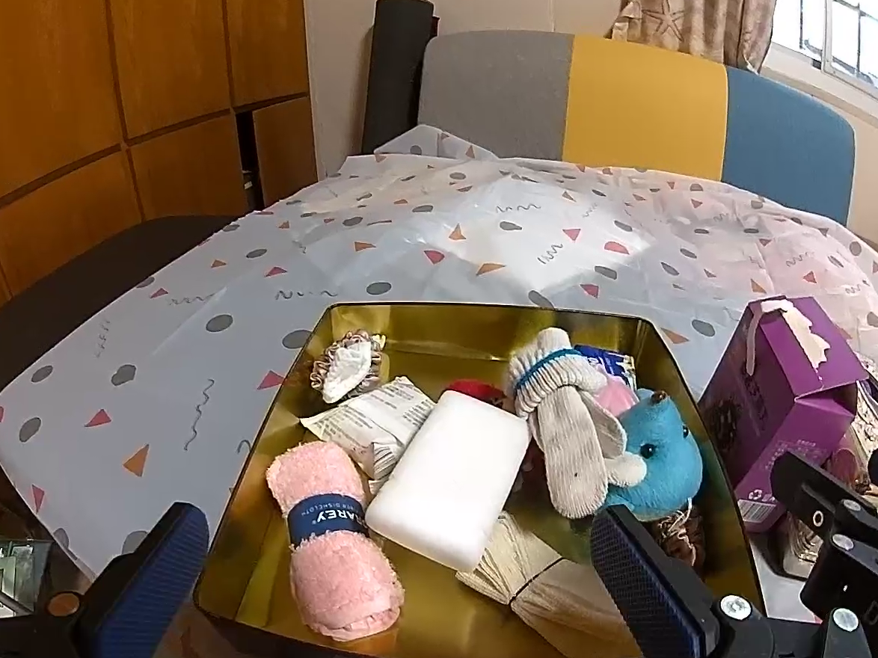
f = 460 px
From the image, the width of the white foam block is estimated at 6 cm.
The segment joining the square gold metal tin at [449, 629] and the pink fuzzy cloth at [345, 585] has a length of 6 cm.
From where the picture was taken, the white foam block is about 22 cm away.
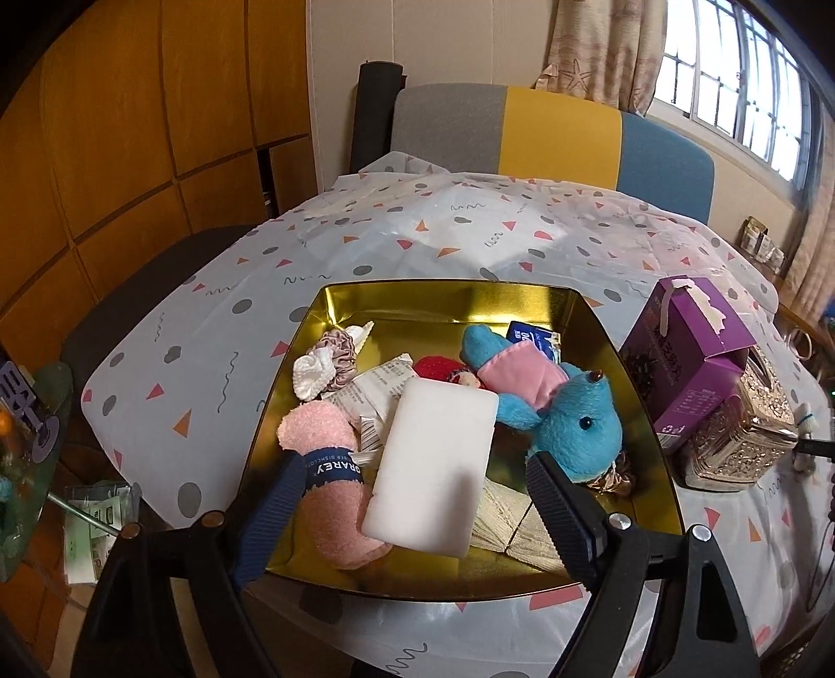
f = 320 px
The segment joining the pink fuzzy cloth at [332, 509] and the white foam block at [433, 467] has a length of 6 cm.
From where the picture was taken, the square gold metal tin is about 35 cm away.
